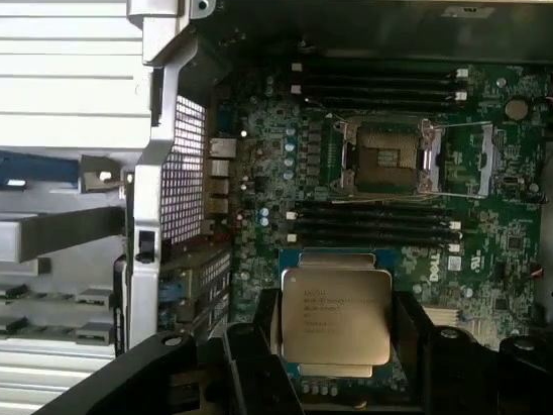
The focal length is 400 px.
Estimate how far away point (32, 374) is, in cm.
42.7
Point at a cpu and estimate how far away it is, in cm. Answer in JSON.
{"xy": [336, 315], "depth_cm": 13.6}
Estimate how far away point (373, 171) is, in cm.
37.4
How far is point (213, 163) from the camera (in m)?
0.359
